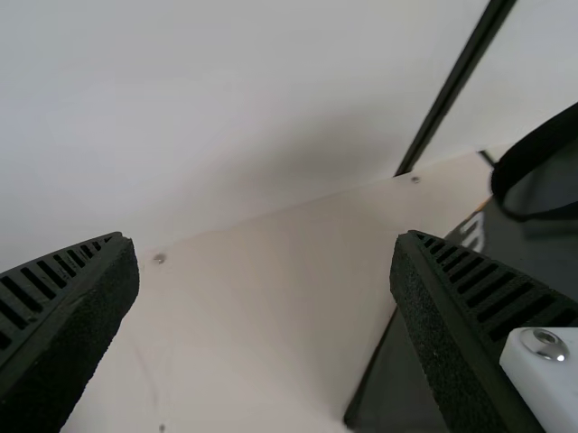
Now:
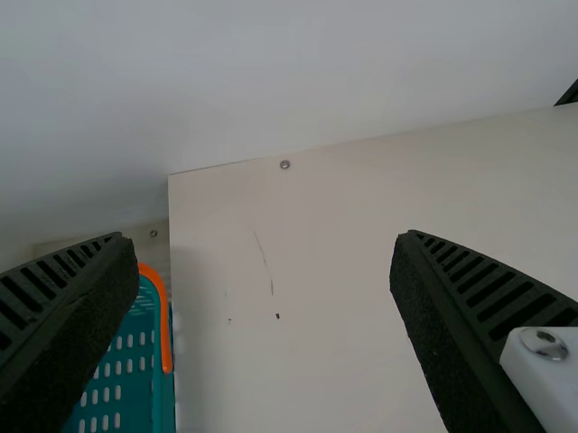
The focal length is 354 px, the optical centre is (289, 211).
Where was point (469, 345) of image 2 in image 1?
on the gripper
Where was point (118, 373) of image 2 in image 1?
out of view
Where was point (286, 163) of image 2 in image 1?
[161, 257]
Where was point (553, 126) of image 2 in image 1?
[393, 197]
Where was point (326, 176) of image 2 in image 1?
[202, 267]
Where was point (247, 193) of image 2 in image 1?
hidden
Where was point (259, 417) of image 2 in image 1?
out of view
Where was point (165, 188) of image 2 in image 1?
hidden
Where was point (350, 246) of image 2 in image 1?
[231, 337]
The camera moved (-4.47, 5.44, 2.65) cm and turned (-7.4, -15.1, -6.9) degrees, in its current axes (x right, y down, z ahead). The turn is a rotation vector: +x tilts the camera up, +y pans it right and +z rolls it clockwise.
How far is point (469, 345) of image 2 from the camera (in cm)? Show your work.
Match in image 1: it moves with the camera, so can't triangulate
Depth ~ 7.1 cm
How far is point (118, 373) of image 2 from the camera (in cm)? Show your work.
Match in image 1: out of view, so can't triangulate
Depth ~ 53.2 cm
